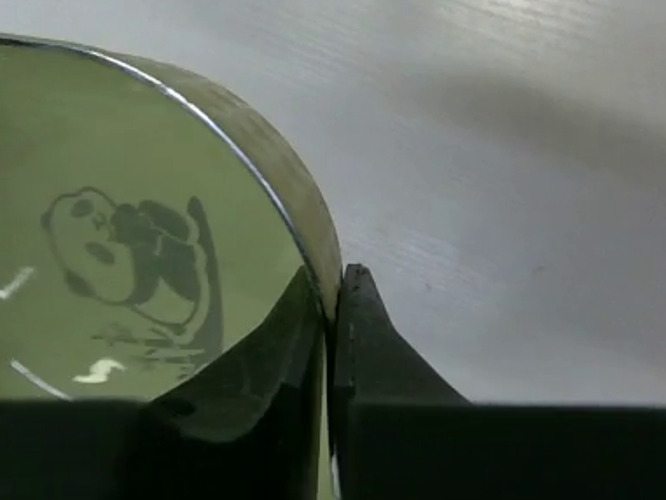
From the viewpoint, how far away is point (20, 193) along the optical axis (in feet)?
0.582

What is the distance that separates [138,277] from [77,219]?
2.1 cm

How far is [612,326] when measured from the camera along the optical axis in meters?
0.333

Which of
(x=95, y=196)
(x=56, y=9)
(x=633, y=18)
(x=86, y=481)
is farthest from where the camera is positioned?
(x=56, y=9)

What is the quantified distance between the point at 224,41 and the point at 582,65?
0.188 metres

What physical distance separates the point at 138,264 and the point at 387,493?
0.515 feet

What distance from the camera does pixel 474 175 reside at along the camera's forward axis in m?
0.338

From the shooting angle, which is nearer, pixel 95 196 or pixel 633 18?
pixel 95 196

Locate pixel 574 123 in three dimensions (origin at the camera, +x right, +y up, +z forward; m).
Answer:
(0.112, 0.059, 0.311)

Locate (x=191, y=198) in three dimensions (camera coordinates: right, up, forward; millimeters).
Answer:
(-34, 13, 166)

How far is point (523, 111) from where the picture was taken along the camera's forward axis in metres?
0.318

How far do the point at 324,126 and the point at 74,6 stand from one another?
0.173m

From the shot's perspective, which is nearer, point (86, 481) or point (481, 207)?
point (86, 481)

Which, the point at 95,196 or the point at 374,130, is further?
the point at 374,130

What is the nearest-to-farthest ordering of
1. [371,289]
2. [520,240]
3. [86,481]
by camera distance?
[86,481] → [371,289] → [520,240]

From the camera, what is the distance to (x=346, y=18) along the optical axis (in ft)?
1.111

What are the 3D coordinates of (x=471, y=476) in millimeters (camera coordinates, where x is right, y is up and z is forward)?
(6, -10, 32)

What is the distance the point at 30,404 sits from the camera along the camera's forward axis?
0.035 metres

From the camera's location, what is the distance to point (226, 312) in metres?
0.177

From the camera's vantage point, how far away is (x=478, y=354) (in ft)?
1.201

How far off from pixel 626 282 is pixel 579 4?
0.434 feet

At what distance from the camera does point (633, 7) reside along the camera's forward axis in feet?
0.941

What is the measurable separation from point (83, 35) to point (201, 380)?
1.221 feet
